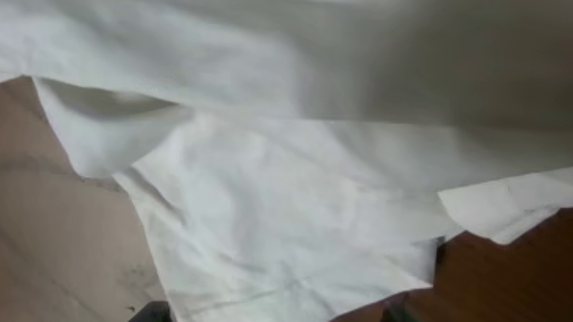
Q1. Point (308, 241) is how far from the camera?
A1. About 23.1 cm.

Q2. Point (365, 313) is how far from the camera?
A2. About 24.5 cm.

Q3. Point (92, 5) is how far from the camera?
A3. About 19.5 cm.

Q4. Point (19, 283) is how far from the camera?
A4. About 25.9 cm.

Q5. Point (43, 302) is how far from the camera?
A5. About 26.1 cm.

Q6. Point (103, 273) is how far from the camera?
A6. About 25.2 cm.

